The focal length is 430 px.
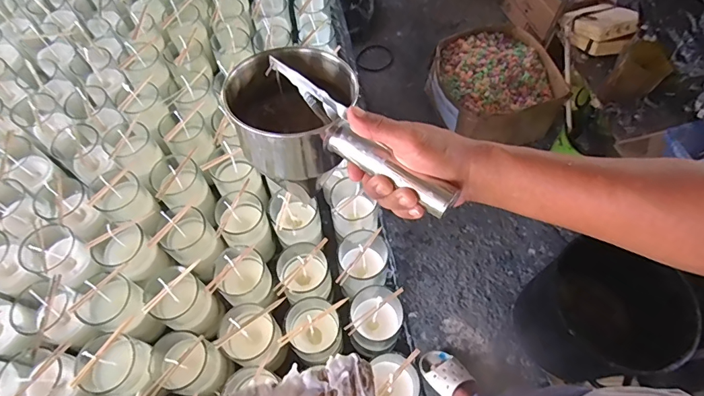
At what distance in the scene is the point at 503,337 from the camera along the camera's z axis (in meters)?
1.27

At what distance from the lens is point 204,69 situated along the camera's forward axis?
2.459 ft

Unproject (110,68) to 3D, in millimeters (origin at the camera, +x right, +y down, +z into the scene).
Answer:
(-419, -224, 740)

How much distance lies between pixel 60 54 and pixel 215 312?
1.859ft

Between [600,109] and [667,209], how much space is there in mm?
1184

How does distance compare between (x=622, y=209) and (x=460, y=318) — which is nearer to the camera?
(x=622, y=209)

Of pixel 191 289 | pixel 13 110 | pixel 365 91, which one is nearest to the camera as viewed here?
pixel 191 289

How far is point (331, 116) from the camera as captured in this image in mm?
391

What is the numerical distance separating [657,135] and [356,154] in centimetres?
113.4

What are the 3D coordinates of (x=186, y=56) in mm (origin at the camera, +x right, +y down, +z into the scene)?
(-284, -241, 732)

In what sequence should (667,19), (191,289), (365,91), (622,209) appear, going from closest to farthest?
(622,209) < (191,289) < (667,19) < (365,91)

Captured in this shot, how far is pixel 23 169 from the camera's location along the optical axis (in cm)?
64.0

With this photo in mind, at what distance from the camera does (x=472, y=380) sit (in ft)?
3.87

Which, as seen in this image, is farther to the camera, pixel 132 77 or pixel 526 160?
pixel 132 77

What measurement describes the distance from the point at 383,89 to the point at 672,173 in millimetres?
1419

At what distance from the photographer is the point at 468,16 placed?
74.98 inches

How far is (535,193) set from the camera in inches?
14.01

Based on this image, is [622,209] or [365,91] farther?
[365,91]

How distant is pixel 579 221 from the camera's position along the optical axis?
1.162ft

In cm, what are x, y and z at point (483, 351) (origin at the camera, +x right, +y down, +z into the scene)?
(38.6, 45.1, 125.3)

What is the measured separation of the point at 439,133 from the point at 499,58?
1296mm

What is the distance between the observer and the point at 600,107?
1333 millimetres

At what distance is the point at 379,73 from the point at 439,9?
494 millimetres
